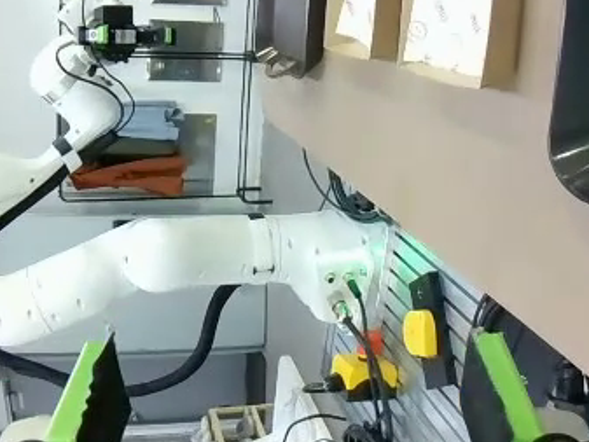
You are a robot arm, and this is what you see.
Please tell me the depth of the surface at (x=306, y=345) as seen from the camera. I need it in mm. The surface at (x=306, y=345) is at a depth of 3769 mm.
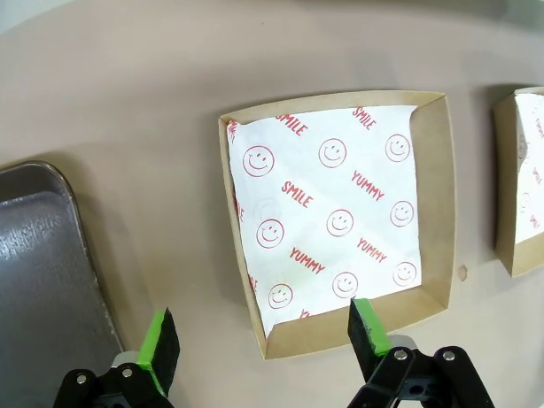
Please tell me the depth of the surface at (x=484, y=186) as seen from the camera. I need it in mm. The surface at (x=484, y=186) is at a depth of 218 mm.
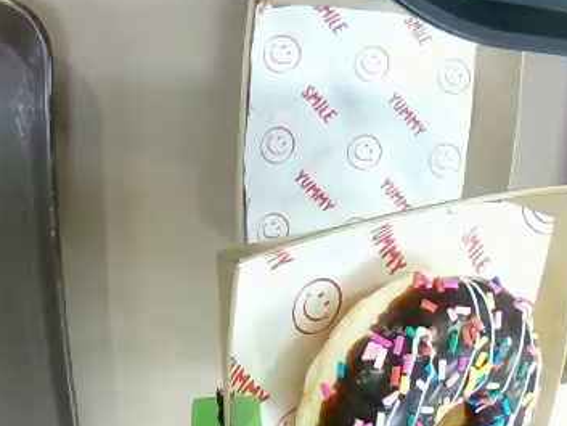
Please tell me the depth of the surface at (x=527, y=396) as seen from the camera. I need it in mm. The surface at (x=527, y=396) is at a depth of 185 mm.
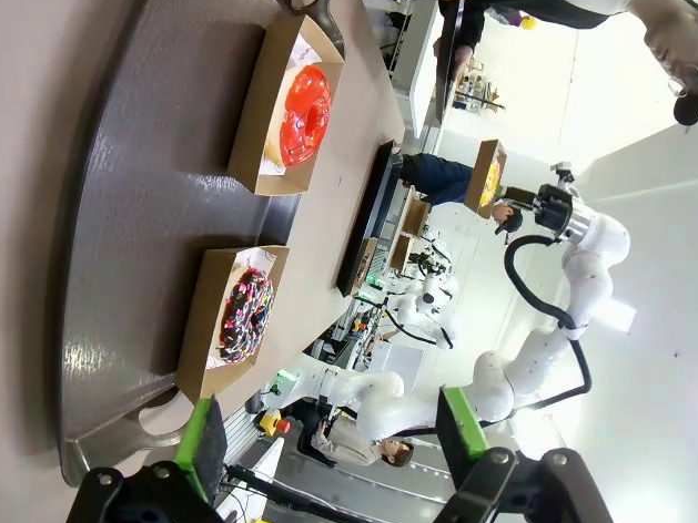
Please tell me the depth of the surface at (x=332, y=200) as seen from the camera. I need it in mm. The surface at (x=332, y=200) is at a depth of 692 mm.
